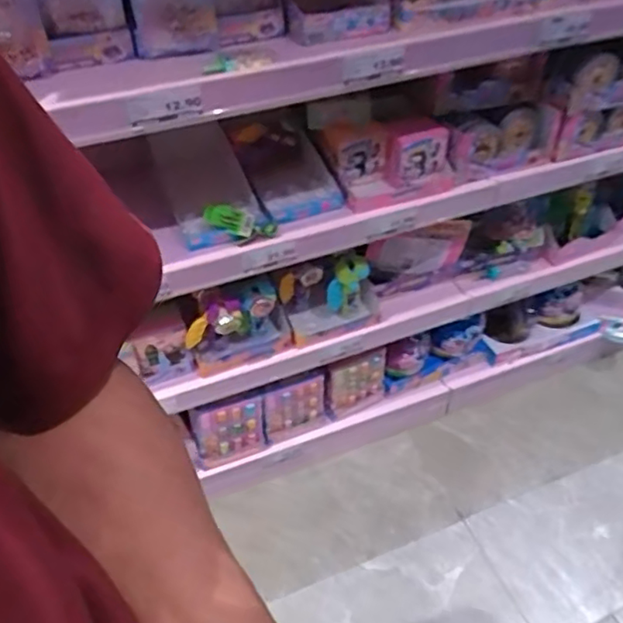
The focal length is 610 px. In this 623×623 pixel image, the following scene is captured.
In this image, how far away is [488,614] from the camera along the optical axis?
1.201 meters

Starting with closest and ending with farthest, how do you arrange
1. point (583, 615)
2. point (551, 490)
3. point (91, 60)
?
1. point (91, 60)
2. point (583, 615)
3. point (551, 490)

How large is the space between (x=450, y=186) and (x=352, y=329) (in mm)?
331

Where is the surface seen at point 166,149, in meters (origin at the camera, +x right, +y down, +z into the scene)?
(-0.261, -0.292, 1.103)

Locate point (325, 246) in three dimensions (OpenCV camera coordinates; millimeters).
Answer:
(23, -106, 999)

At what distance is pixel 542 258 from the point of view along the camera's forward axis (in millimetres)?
1356

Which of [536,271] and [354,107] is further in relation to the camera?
[536,271]

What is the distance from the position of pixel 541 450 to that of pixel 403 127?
932 millimetres

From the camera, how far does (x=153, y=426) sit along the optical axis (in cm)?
33.2

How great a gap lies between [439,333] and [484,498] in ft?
1.269

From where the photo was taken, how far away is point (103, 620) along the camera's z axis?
266 mm

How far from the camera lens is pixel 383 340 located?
1.228 metres

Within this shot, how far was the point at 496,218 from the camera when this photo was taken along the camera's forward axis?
1.305 m

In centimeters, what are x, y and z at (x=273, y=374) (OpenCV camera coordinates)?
(-7.4, 12.5, 120.9)

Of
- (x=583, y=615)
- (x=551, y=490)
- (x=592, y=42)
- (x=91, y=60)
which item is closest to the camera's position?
(x=91, y=60)

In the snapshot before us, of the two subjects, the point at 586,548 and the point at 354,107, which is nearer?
the point at 354,107

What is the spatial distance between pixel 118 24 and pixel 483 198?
65.6 cm

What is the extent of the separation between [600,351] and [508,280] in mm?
465

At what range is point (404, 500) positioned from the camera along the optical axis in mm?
1366

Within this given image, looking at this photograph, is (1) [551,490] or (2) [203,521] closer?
(2) [203,521]

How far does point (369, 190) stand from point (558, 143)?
363mm

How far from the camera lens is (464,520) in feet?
4.342

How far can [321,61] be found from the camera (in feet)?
2.653
